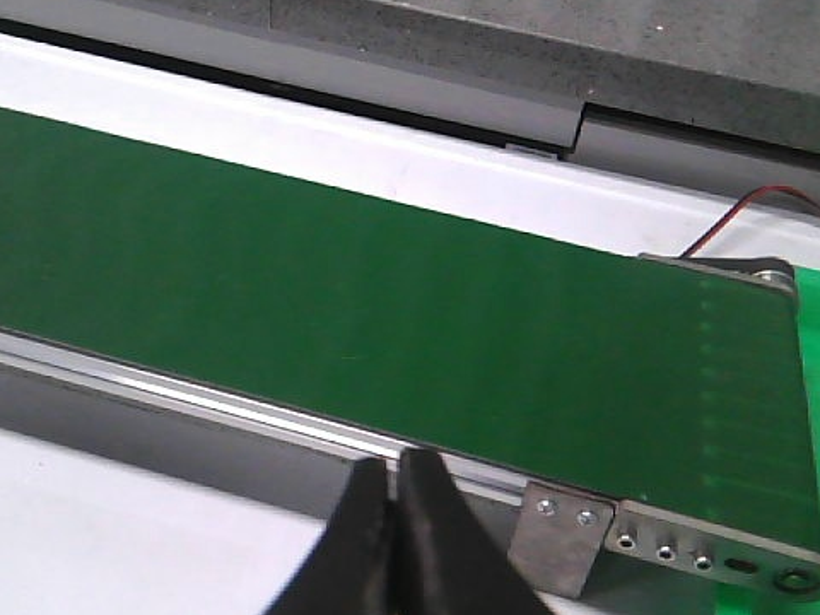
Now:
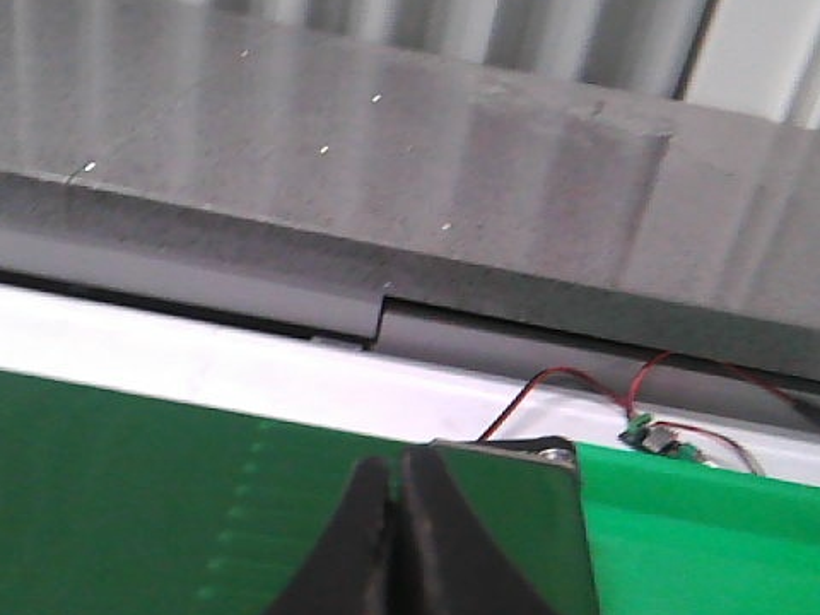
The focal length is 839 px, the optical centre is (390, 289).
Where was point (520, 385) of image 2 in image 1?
[729, 203]
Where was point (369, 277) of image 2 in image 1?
[572, 83]
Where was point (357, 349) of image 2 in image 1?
[553, 158]
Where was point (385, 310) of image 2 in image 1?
[585, 118]
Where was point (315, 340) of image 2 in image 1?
[508, 148]
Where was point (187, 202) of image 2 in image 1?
[386, 0]
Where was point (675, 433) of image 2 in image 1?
out of view
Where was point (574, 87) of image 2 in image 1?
out of view
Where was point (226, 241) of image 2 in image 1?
[425, 42]
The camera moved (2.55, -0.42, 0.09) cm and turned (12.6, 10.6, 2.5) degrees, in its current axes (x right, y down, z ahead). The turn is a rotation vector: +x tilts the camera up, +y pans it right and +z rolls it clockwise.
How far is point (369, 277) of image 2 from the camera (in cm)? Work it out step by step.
In image 1: (572, 83)
Lens distortion: small
Corrected for the turn = (572, 83) rotated by (-12.6, -10.6, -2.5) degrees = (406, 270)
Parallax in x = 406 - 369 = 37 px
Pixels from centre = 406 - 390 = 16 px
Depth = (focal length × move right - pixels from centre × move ahead) / parallax = (839 × 2.55 - 16 × 0.09) / 37 = (2139.45 - 1.44) / 37 = 2138.01 / 37 = 57.8 cm
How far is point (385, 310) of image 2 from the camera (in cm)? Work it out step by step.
In image 1: (585, 118)
Lens distortion: small
Corrected for the turn = (585, 118) rotated by (-12.6, -10.6, -2.5) degrees = (420, 302)
Parallax in x = 420 - 385 = 35 px
Pixels from centre = 420 - 390 = 30 px
Depth = (focal length × move right - pixels from centre × move ahead) / parallax = (839 × 2.55 - 30 × 0.09) / 35 = (2139.45 - 2.7) / 35 = 2136.75 / 35 = 61.0 cm
